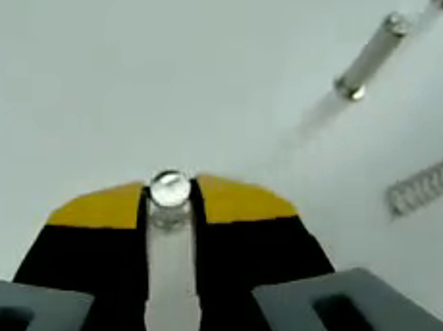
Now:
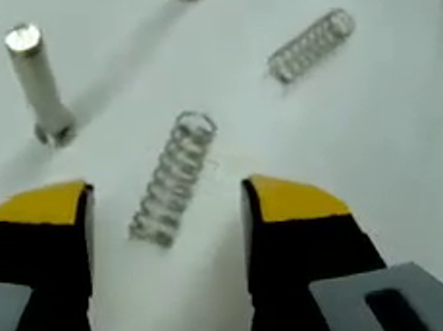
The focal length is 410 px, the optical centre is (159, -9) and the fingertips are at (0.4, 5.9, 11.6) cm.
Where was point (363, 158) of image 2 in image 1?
[433, 286]
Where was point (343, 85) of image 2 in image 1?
out of view
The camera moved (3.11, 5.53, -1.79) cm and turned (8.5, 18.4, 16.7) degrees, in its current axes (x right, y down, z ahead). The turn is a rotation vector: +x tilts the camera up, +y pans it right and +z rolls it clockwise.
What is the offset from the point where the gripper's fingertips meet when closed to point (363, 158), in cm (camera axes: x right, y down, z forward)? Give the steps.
Same point in image 1: (433, 286)
Lens distortion: too large to triangulate
Estimated depth ≈ 14.7 cm
Right of the camera ≈ 8.6 cm
Down from the camera ≈ 7.1 cm
From the fingertips = (right, down, depth) - fingertips = (8.6, 7.1, 14.7) - (0.4, 5.9, 11.6) = (8.2, 1.2, 3.1) cm
Would closing now pinch that exact spot? no
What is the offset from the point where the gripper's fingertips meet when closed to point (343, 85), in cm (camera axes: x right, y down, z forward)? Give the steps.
Same point in image 1: out of view, so can't triangulate
Estimated depth ≈ 17.6 cm
Right of the camera ≈ 8.7 cm
Down from the camera ≈ 4.4 cm
From the fingertips = (right, down, depth) - fingertips = (8.7, 4.4, 17.6) - (0.4, 5.9, 11.6) = (8.3, -1.5, 6.0) cm
Would closing now pinch that exact spot? no
